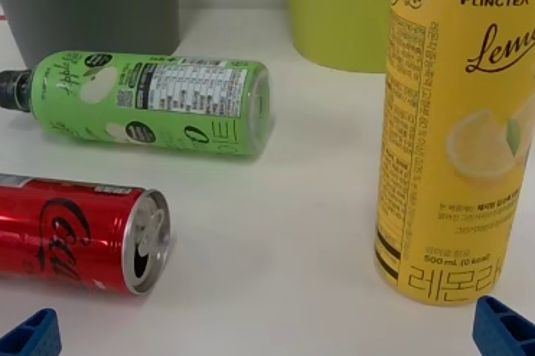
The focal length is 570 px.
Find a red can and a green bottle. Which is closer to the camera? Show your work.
Red can: at (118, 238), depth ≈ 26.3 cm
Green bottle: at (157, 101), depth ≈ 37.0 cm
Comparison: 26.3 < 37.0
Closer to the camera: red can
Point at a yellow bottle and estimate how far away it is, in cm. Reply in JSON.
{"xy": [478, 7], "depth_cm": 19.3}
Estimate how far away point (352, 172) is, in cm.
37.5
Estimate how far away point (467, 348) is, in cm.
25.4
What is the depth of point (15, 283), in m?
0.30
